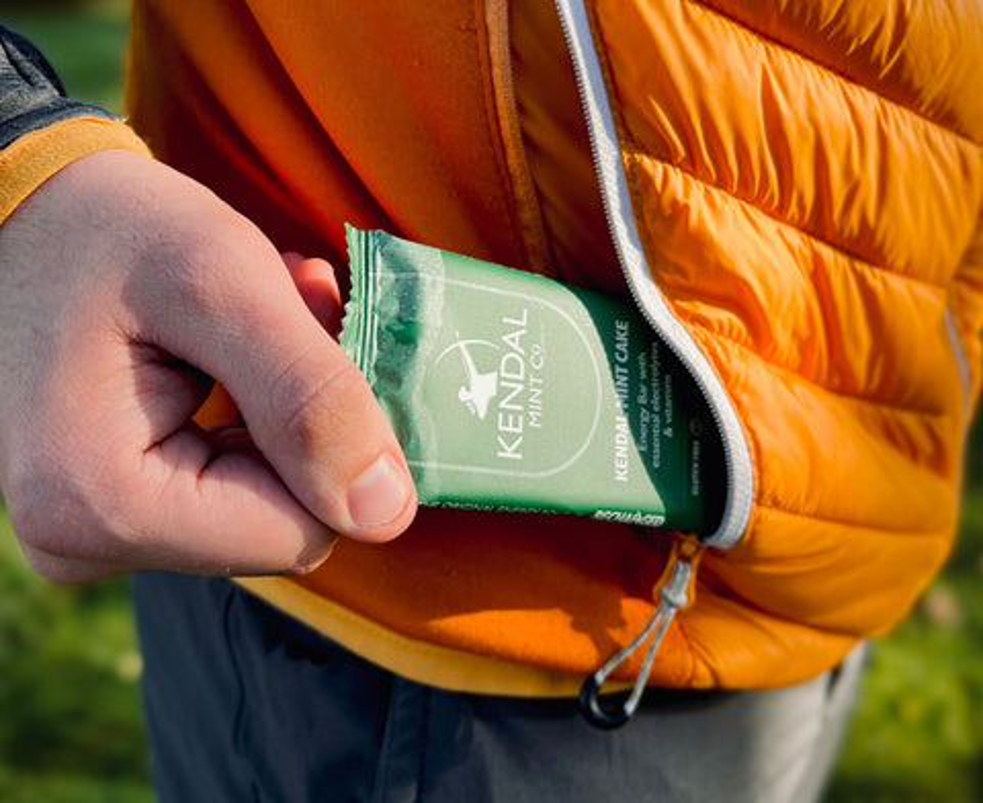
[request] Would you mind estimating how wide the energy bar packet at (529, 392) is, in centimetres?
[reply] Roughly 5.6 centimetres
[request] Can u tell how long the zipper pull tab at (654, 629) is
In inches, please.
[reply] Roughly 2.0 inches
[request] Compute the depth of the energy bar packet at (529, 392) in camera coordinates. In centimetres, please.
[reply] Roughly 35.3 centimetres
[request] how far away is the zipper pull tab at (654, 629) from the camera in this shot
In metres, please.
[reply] Roughly 0.381 metres
